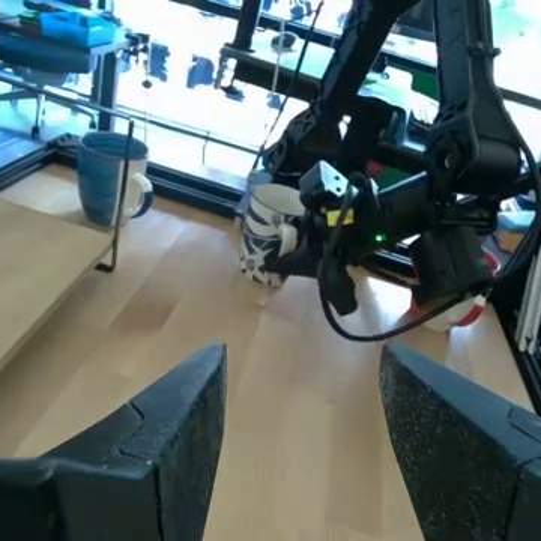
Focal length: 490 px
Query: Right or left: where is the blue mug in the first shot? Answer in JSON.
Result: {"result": "left"}
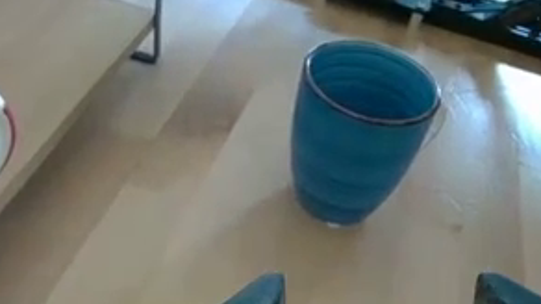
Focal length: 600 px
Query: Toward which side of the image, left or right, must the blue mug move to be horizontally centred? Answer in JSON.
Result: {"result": "left"}
